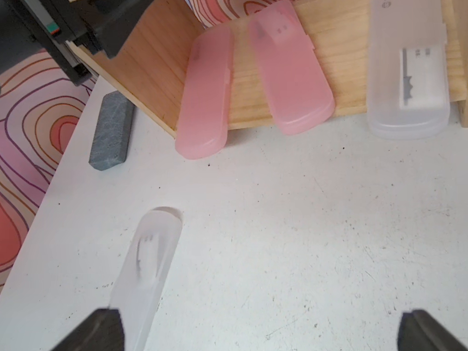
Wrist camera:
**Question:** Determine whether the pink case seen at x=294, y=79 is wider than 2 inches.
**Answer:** yes

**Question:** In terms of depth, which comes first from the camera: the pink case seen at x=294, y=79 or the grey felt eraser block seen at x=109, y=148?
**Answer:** the pink case

